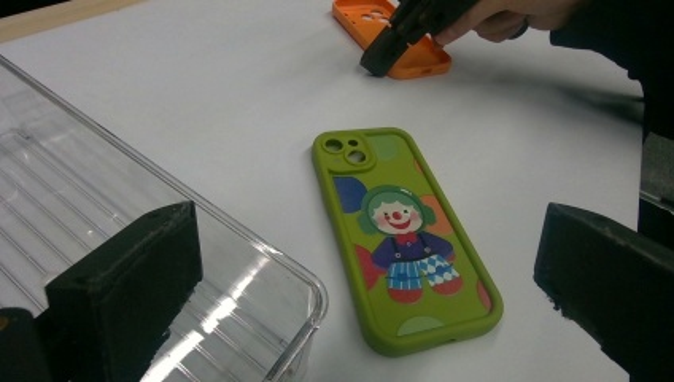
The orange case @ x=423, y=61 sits 35.0 cm from the camera.
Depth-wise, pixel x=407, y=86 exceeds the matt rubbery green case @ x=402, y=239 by 12.6 cm.
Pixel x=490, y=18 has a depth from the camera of 30.1 cm.
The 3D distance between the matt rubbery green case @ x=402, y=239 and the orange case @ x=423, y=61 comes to 22.6 cm.
